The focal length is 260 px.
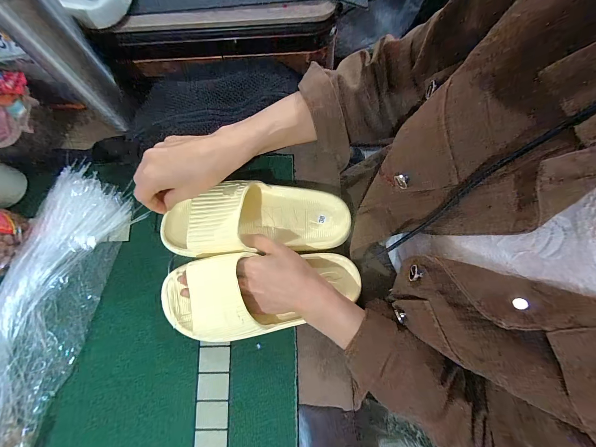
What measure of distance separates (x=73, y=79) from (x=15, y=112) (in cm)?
10.2

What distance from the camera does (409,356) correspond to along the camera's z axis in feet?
0.877

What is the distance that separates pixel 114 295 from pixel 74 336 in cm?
6.4

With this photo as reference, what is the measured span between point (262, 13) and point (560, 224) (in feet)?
1.199

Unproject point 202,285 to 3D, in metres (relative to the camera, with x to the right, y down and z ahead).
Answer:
(-0.114, 0.075, 0.309)

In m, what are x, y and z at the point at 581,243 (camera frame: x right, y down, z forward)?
(0.171, 0.012, 0.155)

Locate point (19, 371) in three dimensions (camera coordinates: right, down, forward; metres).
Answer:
(-0.347, 0.185, 0.322)

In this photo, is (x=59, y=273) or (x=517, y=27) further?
(x=59, y=273)

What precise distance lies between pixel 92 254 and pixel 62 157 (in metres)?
0.175

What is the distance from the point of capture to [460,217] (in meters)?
0.225

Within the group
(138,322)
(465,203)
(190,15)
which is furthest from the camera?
(138,322)

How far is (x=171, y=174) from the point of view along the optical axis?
0.893ft

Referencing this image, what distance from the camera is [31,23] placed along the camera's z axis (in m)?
0.256

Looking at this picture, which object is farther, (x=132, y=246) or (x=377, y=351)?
(x=132, y=246)

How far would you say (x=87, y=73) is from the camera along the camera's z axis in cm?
32.3

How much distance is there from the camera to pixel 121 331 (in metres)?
0.347

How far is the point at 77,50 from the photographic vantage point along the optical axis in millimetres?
307

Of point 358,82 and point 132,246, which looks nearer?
point 358,82

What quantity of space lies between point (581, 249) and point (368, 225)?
0.616 ft

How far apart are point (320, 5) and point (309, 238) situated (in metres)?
0.285

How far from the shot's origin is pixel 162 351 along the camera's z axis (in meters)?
0.348

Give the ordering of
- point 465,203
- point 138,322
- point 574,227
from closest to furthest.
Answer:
1. point 574,227
2. point 465,203
3. point 138,322

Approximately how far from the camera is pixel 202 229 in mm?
313
